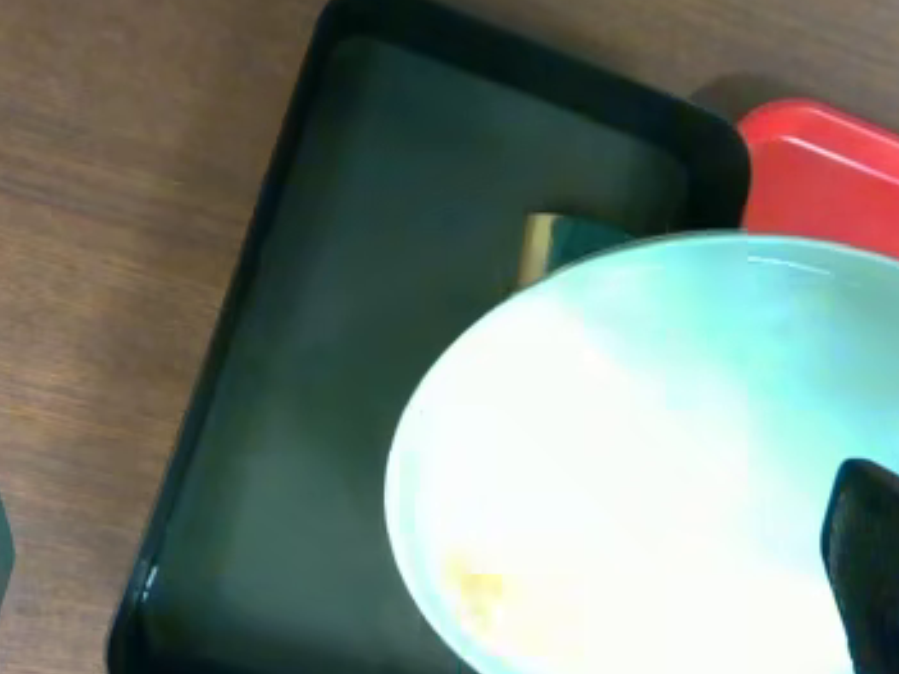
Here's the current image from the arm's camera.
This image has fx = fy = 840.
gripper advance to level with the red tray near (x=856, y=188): 29.6 centimetres
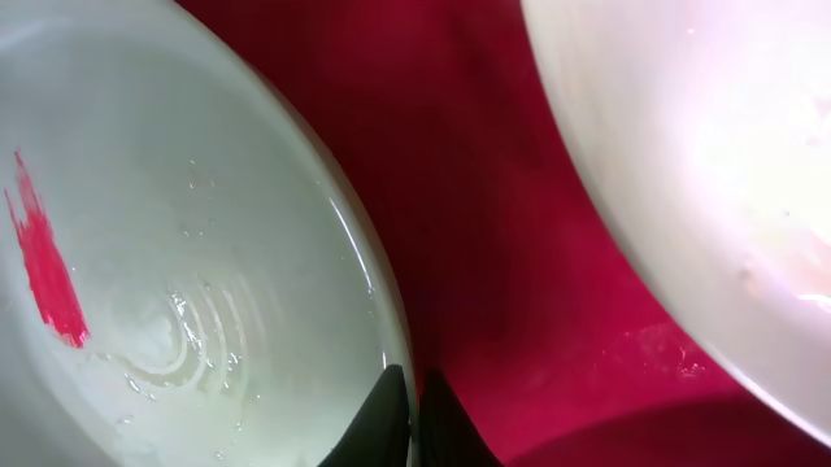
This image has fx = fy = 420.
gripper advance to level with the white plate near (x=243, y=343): 2.2 centimetres
